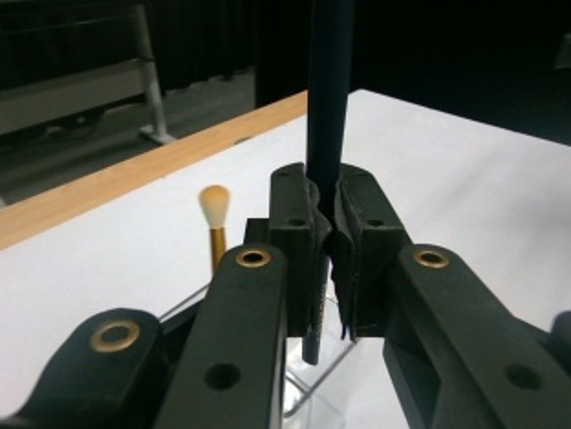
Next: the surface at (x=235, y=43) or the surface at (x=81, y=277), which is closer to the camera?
The surface at (x=81, y=277) is closer to the camera.
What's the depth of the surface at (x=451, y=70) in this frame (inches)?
Looks like 38.0 inches.
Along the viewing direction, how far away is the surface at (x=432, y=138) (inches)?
Around 20.8 inches.
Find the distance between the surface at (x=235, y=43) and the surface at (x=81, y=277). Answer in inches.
Just about 98.1 inches.
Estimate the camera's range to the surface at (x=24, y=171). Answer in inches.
Approximately 67.3 inches.
